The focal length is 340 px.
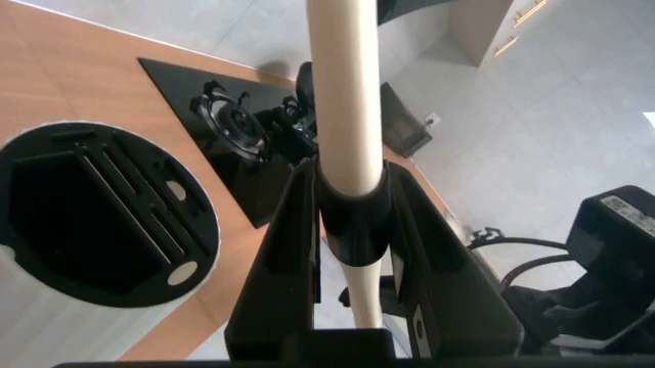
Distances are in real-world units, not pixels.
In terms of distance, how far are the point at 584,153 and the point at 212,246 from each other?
2.364 metres

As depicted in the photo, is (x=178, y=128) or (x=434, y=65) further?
(x=434, y=65)

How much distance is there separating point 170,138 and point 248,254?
259 millimetres

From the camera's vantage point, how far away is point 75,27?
57.9cm

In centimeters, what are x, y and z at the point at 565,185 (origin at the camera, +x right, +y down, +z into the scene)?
(147.0, -0.1, 200.5)

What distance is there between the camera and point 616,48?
180.1cm

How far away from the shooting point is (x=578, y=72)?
187.6 centimetres

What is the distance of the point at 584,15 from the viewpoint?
1.815 metres

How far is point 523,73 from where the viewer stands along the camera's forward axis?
1.957m

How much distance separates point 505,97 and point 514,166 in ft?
1.420

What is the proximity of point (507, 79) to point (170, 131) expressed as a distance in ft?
6.662

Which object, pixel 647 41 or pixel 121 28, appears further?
pixel 647 41

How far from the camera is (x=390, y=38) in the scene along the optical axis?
1580 millimetres

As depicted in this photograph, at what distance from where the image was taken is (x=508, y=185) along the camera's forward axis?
2.100 meters

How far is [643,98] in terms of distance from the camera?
5.930 feet

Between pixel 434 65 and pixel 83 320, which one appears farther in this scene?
pixel 434 65

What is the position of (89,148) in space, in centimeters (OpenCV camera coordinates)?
(-16.0, -2.5, 21.7)

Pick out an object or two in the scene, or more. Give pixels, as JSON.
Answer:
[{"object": "black gas hob", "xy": [241, 122]}]
